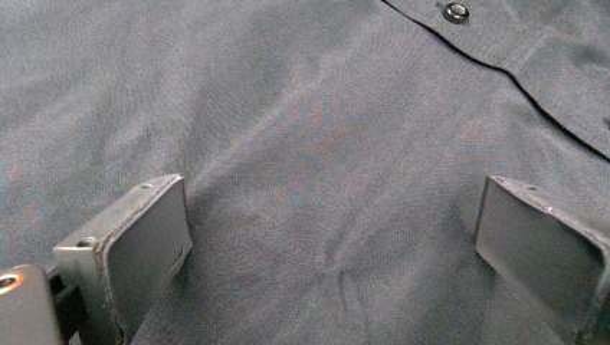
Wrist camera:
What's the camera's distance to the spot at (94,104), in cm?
11.9
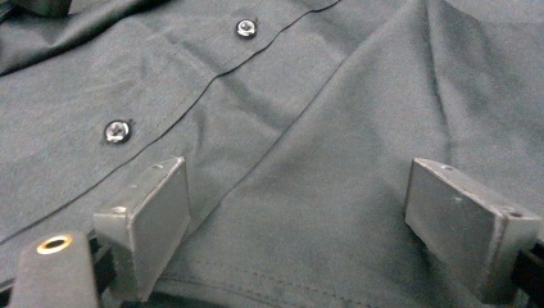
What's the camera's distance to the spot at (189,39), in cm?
13.6
